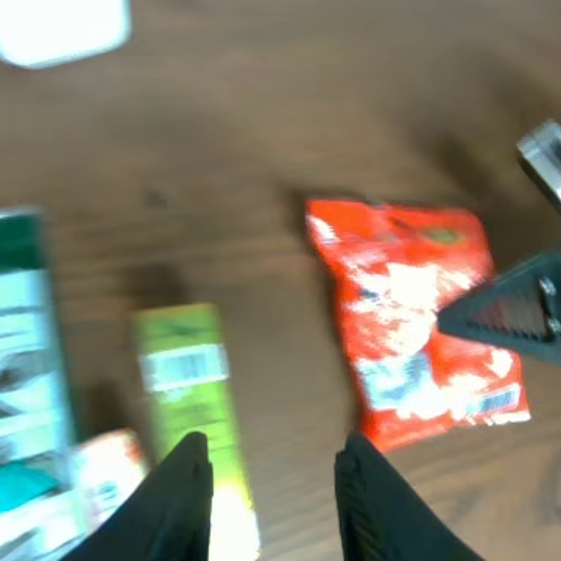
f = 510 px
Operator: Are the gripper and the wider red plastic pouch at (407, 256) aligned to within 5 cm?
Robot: Nope
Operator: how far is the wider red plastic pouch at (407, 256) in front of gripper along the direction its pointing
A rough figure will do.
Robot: Approximately 23 cm
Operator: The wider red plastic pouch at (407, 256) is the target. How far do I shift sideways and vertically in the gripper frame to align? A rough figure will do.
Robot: Right: 9 cm / down: 6 cm
